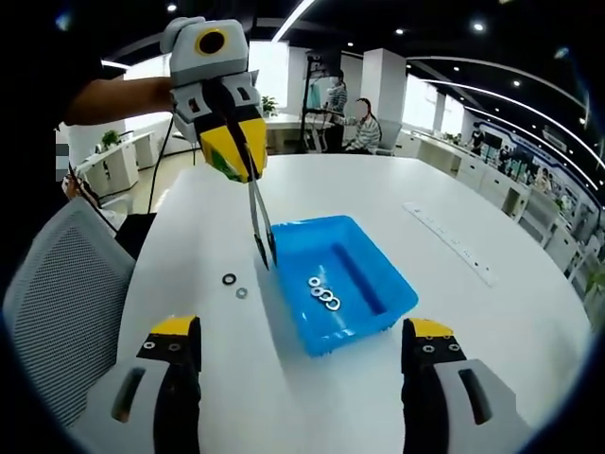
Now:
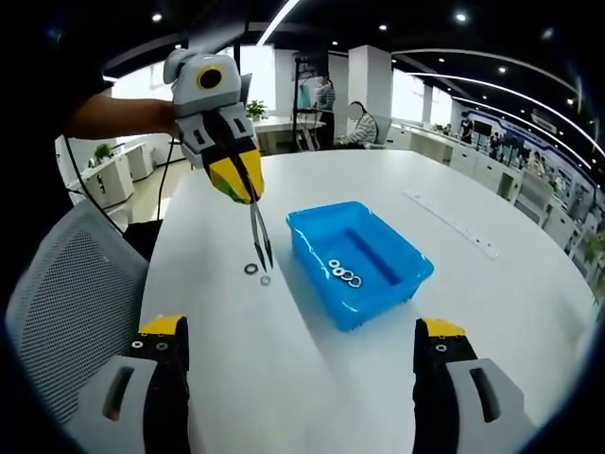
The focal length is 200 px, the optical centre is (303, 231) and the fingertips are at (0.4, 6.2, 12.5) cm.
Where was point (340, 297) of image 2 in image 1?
[313, 321]
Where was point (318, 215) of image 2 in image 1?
[305, 228]
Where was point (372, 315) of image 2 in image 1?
[345, 343]
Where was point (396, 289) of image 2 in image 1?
[376, 319]
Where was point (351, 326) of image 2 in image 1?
[320, 354]
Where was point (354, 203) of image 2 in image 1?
[345, 218]
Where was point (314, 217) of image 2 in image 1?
[301, 230]
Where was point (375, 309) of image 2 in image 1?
[349, 338]
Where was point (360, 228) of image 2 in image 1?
[349, 245]
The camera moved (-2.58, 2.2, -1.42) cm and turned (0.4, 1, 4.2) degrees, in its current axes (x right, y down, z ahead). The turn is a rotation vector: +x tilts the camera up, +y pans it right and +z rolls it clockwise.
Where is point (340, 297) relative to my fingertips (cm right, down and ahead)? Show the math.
In image 1: (313, 321)
Lens distortion: too large to triangulate
Depth ~ 16.4 cm
Right of the camera ~ 3.2 cm
Down from the camera ~ 5.7 cm
Offset = (right, down, depth) - fingertips = (3.2, 5.7, 16.4) - (0.4, 6.2, 12.5) = (2.8, -0.5, 3.9) cm
Would closing now pinch that exact spot? no
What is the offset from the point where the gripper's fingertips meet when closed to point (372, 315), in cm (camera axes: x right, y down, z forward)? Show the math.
In image 1: (345, 343)
Lens distortion: too large to triangulate
Depth ~ 18.4 cm
Right of the camera ~ 7.1 cm
Down from the camera ~ 8.7 cm
Offset = (right, down, depth) - fingertips = (7.1, 8.7, 18.4) - (0.4, 6.2, 12.5) = (6.7, 2.5, 5.9) cm
Would closing now pinch that exact spot? no
